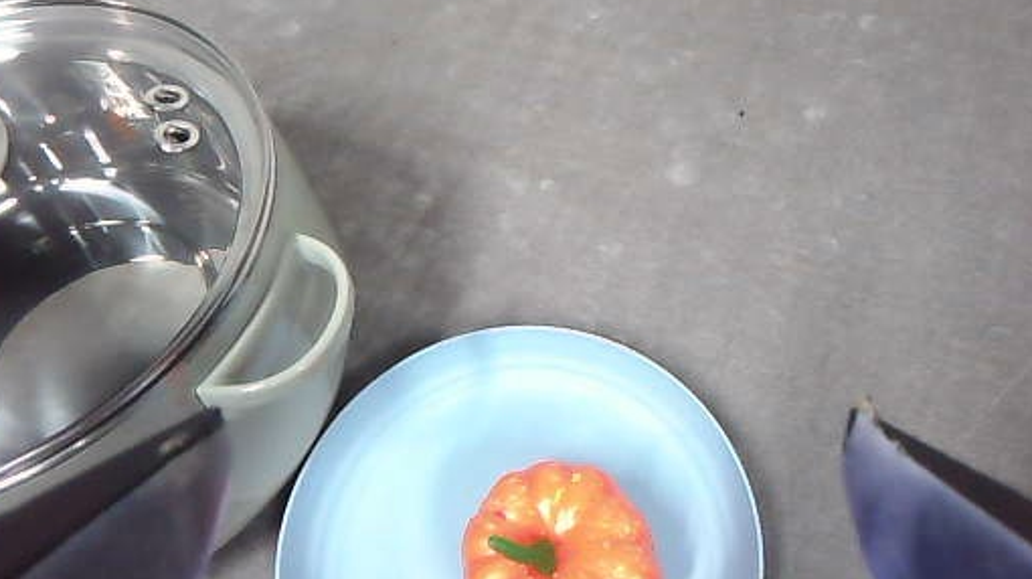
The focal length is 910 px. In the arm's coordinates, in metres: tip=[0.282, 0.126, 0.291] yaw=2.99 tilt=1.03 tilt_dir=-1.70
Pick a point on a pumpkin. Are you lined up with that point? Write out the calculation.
Pumpkin: pixel (561, 565)
Going straight down, the gripper lands: below the image
Offset right in the image: about 0.002 m
Offset up in the image: about 0.055 m
Image right, in the arm's axes = (cos(yaw), sin(yaw)) = (cos(2.99), sin(2.99)) = (-0.989, 0.151)
Image up, in the arm's axes = (-sin(yaw), cos(yaw)) = (-0.151, -0.989)
Move = offset right * image right + offset up * image up = 0.002 * (-0.989, 0.151) + 0.055 * (-0.151, -0.989) = (-0.010, -0.054) m
Goal = tip + move = (0.282, 0.126) + (-0.010, -0.054) = (0.272, 0.072) m
Distance to move = sqrt((-0.010)^2 + (-0.054)^2) = 0.055 m
Lined up (within 0.02 m)? 0.055 >= 0.02, so no
